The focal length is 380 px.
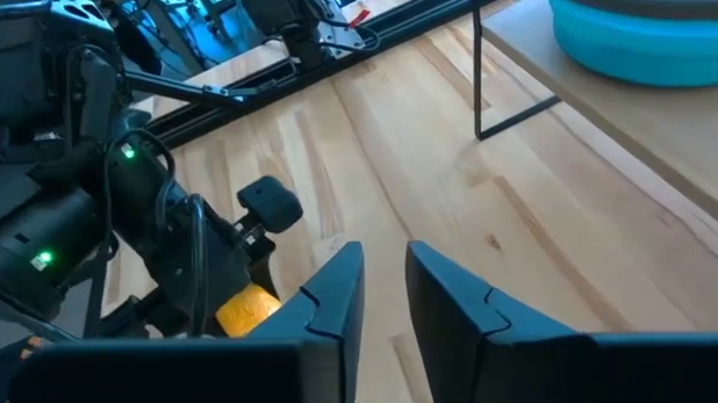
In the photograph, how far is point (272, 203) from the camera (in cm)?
32.2

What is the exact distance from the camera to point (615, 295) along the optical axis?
1.022ft

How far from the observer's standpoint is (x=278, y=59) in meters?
0.659

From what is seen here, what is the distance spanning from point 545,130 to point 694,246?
0.174 meters

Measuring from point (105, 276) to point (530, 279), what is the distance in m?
0.499

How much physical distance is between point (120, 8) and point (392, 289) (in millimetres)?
1564

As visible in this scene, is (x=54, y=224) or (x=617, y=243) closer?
(x=54, y=224)

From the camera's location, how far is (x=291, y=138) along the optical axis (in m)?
0.537

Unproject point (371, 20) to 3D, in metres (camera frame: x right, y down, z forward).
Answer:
(0.020, -0.297, 0.617)

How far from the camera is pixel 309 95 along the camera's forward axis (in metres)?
0.582

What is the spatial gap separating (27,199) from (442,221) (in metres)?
0.329

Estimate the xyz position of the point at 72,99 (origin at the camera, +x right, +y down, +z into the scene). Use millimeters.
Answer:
(-154, -55, 200)

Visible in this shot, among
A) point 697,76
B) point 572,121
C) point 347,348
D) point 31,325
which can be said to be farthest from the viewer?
point 572,121

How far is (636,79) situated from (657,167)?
0.057m

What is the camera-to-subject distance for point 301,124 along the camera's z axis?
1.801 ft

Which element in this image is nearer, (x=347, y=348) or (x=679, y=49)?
(x=347, y=348)

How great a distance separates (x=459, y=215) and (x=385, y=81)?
253 millimetres

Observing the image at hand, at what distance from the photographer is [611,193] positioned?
1.186 feet

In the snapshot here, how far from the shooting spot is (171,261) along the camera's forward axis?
9.57 inches

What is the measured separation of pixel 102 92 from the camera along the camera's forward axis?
0.693ft

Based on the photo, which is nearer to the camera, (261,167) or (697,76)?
(697,76)

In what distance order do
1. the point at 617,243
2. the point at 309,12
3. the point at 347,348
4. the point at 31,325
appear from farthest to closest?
the point at 309,12 > the point at 617,243 > the point at 31,325 > the point at 347,348

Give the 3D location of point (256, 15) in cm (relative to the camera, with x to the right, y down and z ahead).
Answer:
(-13.4, -24.2, 48.8)
